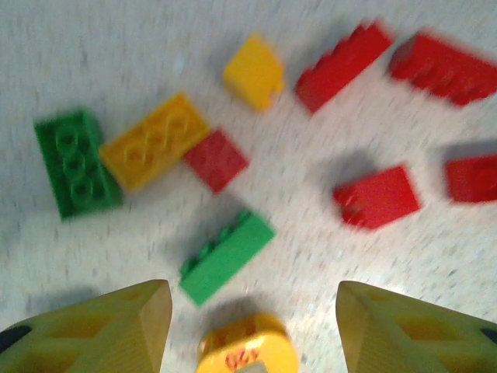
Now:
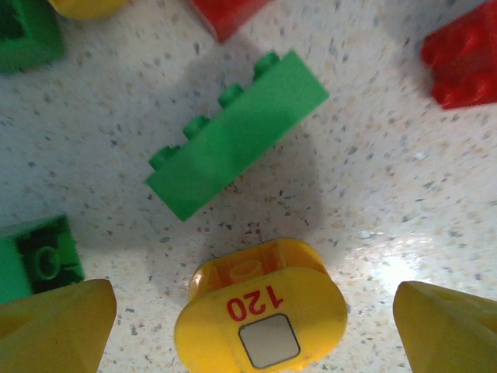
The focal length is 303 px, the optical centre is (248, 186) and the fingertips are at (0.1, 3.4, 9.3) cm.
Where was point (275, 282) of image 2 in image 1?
[254, 341]
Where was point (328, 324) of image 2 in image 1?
[288, 368]
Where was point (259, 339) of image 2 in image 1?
out of view
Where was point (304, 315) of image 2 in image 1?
[273, 362]
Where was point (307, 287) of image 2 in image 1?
[273, 343]
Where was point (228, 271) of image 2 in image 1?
[225, 336]
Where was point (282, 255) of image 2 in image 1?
[258, 323]
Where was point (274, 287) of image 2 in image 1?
[254, 345]
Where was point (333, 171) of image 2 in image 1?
[287, 266]
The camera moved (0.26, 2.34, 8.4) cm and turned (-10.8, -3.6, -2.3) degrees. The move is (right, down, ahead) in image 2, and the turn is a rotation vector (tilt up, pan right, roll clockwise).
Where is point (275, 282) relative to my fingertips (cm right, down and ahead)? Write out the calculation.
Same point in image 1: (254, 341)
Lens distortion: small
With the camera's turn undone = (254, 341) rotated by (10.8, 3.6, 2.3) degrees = (267, 275)
Parallax in x = 267 − 275 = -8 px, too small to triangulate
Estimated depth ≈ 10.4 cm
Right of the camera = (x − centre x) × depth ÷ focal length = (275 − 248) × 10.4 ÷ 303 = 0.9 cm
Down from the camera = (y − centre y) × depth ÷ focal length = (282 − 186) × 10.4 ÷ 303 = 3.3 cm
From the fingertips = (right, down, depth) − fingertips = (0.9, 3.3, 10.4) − (0.1, 3.4, 9.3) = (0.8, -0.1, 1.1) cm
Between the fingers? maybe
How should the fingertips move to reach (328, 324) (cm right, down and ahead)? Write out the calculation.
Same point in image 1: (288, 368)
Lens distortion: small
With the camera's turn undone = (288, 368) rotated by (10.8, 3.6, 2.3) degrees = (298, 300)
Parallax in x = 298 − 328 = -30 px
Pixels from centre = 298 − 248 = 50 px
Depth = (focal length × move right − pixels from centre × move ahead) ÷ parallax = (303 × 0.26 − 50 × 8.4) ÷ (-30) = (78.78 − 420) ÷ (-30) = -341.22 ÷ (-30) = 11.4 cm
Right of the camera = (x − centre x) × depth ÷ focal length = (328 − 248) × 11.4 ÷ 303 = 3.0 cm
Down from the camera = (y − centre y) × depth ÷ focal length = (324 − 186) × 11.4 ÷ 303 = 5.2 cm
From the fingertips = (right, down, depth) − fingertips = (3.0, 5.2, 11.4) − (0.1, 3.4, 9.3) = (2.9, 1.8, 2.1) cm
Between the fingers? no
